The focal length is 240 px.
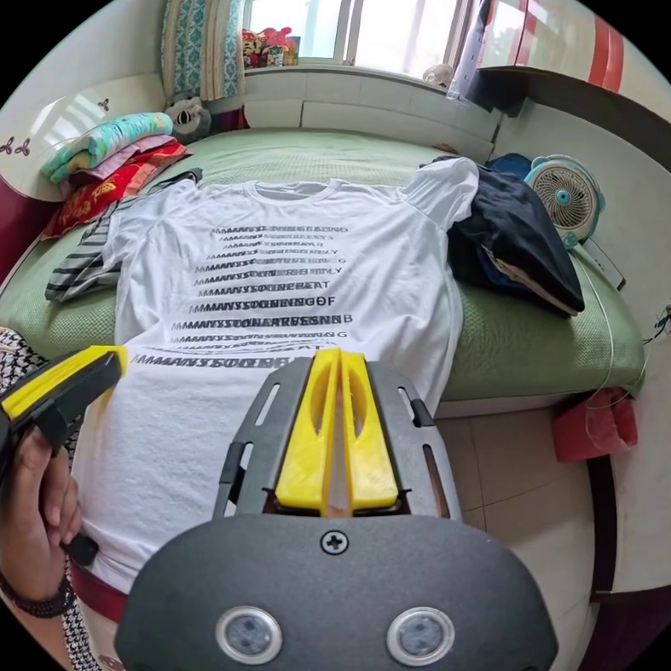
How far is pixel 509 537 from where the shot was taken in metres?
0.48

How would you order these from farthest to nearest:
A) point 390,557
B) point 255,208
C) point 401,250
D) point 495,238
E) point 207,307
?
point 255,208 → point 401,250 → point 207,307 → point 495,238 → point 390,557

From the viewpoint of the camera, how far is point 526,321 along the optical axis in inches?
12.94

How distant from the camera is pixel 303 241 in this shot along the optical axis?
0.40m

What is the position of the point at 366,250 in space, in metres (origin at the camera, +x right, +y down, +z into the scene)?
(0.049, -0.140, 0.378)

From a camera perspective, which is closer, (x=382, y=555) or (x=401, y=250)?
(x=382, y=555)

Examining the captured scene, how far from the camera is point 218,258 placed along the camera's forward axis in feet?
1.20

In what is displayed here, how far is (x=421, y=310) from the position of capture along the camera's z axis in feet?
1.03

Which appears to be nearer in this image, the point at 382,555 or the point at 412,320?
the point at 382,555

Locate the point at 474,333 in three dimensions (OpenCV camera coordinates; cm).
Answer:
(20.5, -0.6, 31.8)

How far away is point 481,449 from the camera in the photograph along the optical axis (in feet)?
2.16

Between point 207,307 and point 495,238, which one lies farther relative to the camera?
point 207,307

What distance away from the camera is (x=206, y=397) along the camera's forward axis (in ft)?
0.57

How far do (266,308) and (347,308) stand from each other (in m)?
0.11

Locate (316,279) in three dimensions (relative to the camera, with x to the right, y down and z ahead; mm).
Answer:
(-27, -80, 334)

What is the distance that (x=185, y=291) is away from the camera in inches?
13.05

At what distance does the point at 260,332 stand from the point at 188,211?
375mm

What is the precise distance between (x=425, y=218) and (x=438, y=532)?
0.45 m

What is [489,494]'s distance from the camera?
0.58 meters

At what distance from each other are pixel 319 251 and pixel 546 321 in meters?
0.42

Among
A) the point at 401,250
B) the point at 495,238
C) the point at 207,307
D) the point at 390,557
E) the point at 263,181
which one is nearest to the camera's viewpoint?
the point at 390,557

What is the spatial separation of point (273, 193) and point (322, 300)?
0.36 metres

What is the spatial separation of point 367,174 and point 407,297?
526 mm
